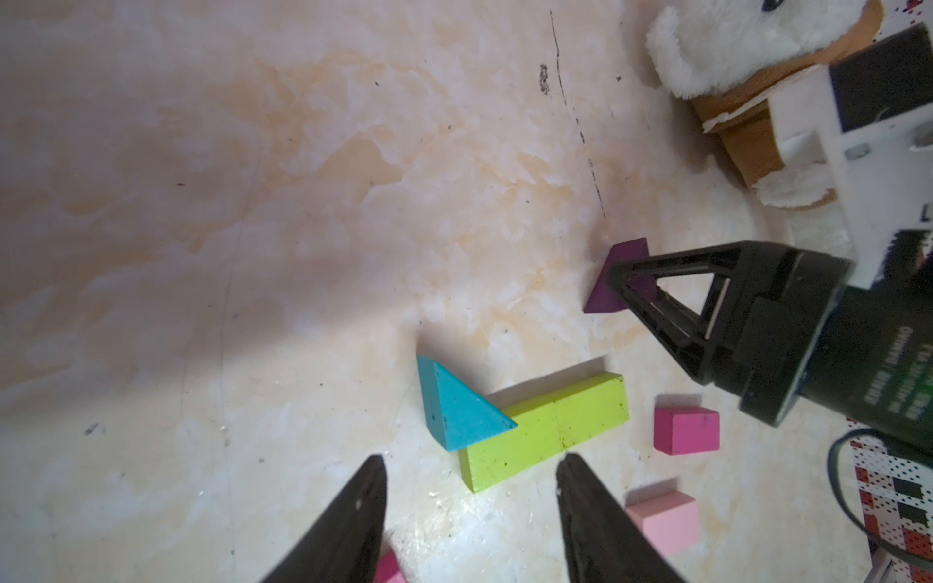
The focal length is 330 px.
Along the gripper's forward direction, how far do the fingertips have left to the magenta brick near <685, 426>?
Answer:
115 millimeters.
The magenta brick near <685, 426> - right of the hand or not?
Answer:
Yes.
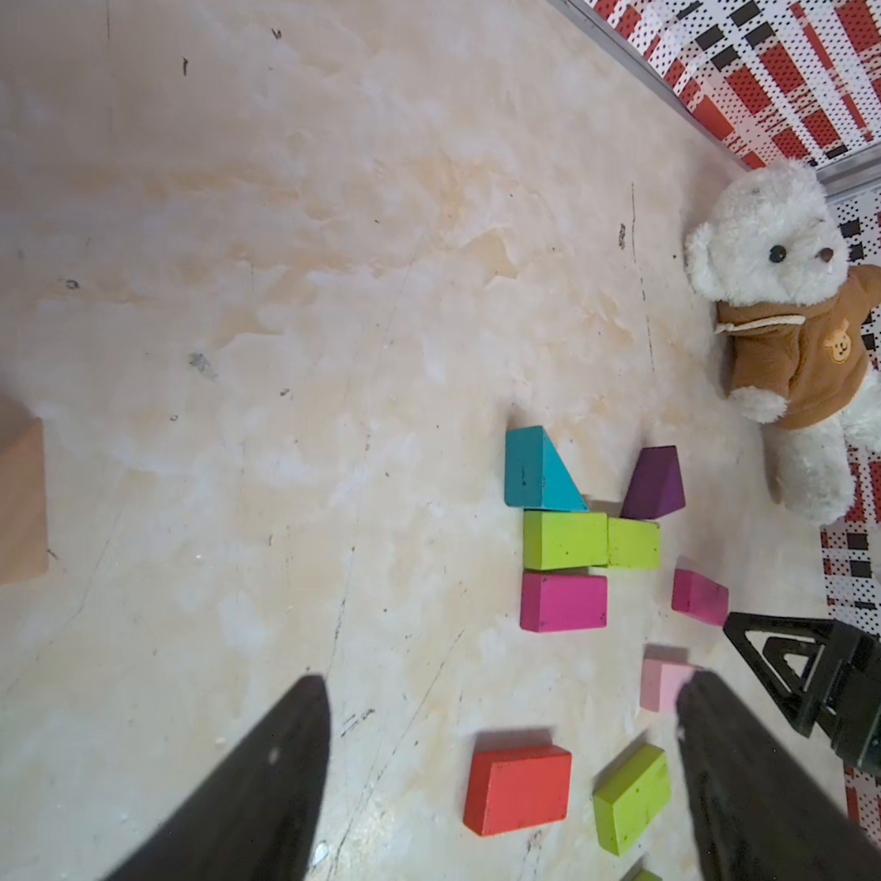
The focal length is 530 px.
Along the gripper's forward direction, how far do the fingertips have left to the lime brick near <562, 536>?
Answer:
178 millimeters.
The lime brick near <562, 536> - right of the hand or not?
Answer:
Yes.
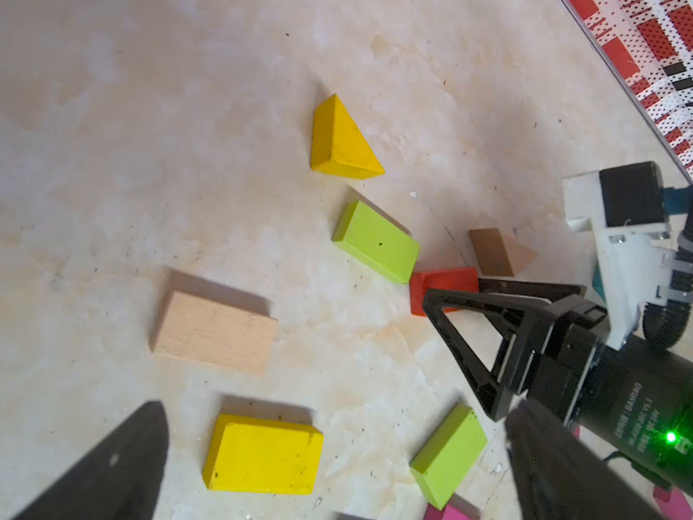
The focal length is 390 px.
Along the gripper's forward direction, how far do the fingertips have left to the yellow brick near <264, 455>?
Answer:
66 millimeters.
The yellow brick near <264, 455> - right of the hand or not?
Answer:
No.
